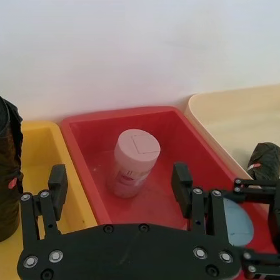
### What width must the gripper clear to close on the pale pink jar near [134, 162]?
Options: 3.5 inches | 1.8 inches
1.8 inches

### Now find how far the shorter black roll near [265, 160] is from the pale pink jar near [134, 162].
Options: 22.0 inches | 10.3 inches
10.3 inches

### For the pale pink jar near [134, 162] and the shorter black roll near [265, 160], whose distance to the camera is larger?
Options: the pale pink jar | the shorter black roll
the shorter black roll

